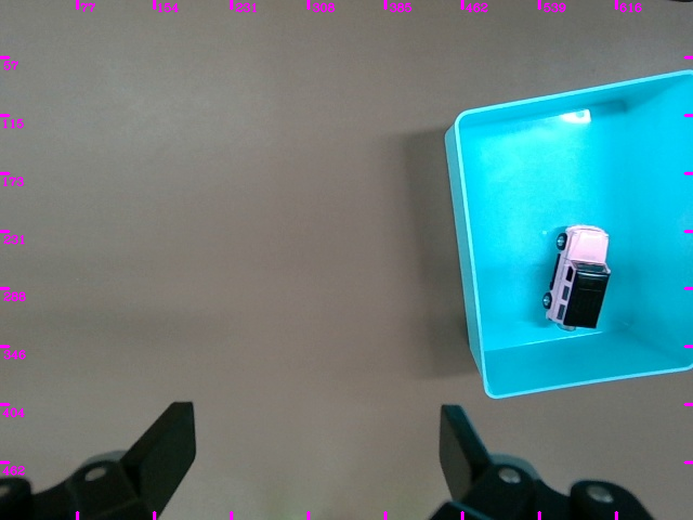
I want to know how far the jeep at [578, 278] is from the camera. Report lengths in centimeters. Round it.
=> 50
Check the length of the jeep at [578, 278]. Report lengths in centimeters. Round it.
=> 13
